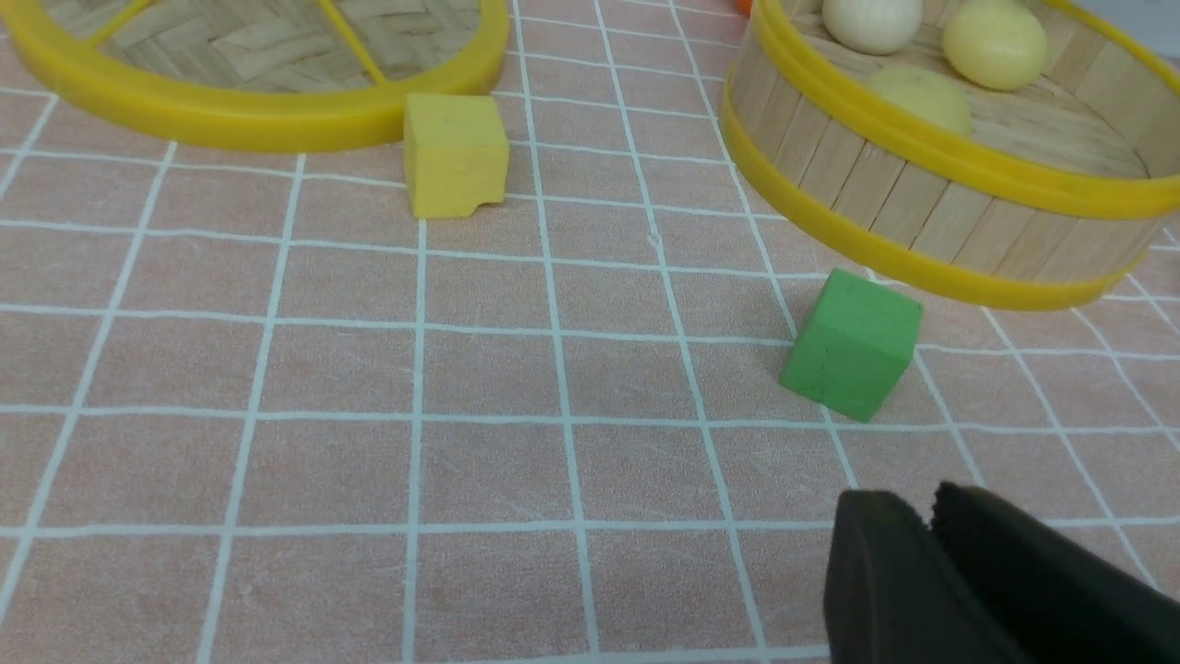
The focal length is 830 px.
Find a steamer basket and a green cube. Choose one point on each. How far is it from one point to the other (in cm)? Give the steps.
Steamer basket: at (1006, 218), depth ≈ 35.3 cm
Green cube: at (850, 358), depth ≈ 30.3 cm
Offset in the image plane ≈ 10.0 cm
Depth offset = 35.3 - 30.3 = 5.0 cm
Straight-line distance = sqrt(offset in the image plane^2 + depth offset^2) = sqrt(10.0^2 + 5.0^2) = 11.2 cm
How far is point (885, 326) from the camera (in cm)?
30.4
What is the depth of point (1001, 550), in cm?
10.0
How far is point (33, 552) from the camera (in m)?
0.21
